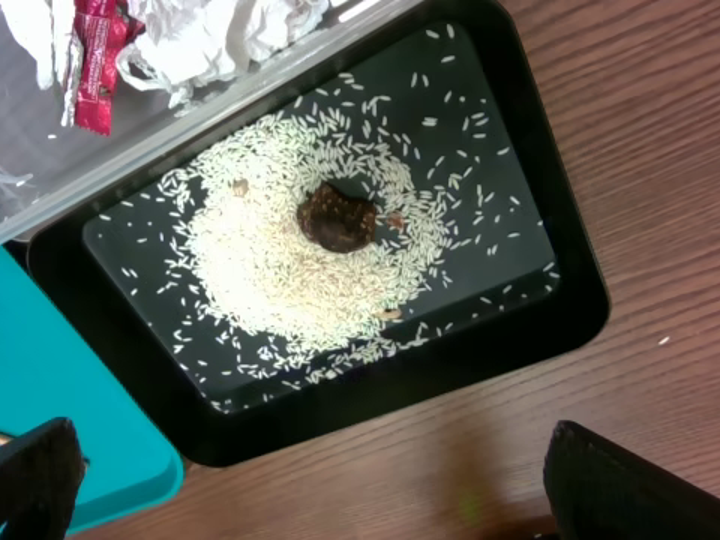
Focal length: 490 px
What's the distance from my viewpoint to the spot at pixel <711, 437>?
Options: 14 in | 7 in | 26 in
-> 14 in
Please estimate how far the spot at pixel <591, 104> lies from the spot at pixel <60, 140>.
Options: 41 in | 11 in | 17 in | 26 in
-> 11 in
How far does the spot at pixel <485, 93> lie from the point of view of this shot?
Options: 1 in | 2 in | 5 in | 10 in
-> 10 in
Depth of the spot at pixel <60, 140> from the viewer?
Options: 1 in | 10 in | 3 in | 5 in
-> 10 in
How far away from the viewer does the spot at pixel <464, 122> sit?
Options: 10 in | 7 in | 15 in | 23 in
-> 10 in
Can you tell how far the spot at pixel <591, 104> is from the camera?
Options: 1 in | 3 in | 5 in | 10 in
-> 10 in
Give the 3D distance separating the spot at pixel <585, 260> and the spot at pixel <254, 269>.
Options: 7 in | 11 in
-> 7 in
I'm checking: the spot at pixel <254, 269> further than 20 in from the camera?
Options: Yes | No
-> No
